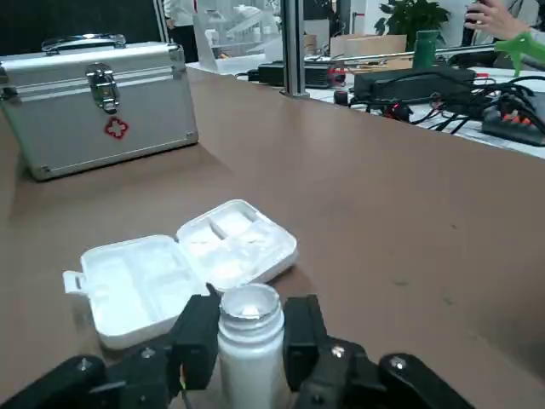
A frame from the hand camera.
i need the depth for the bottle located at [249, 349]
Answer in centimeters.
11.9 centimeters
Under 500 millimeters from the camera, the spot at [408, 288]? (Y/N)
Y
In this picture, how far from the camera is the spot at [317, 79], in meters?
0.925 meters
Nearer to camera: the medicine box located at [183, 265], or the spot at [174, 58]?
the medicine box located at [183, 265]
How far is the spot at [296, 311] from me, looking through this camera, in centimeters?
13.2 centimeters
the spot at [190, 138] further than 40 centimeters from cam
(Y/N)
Y
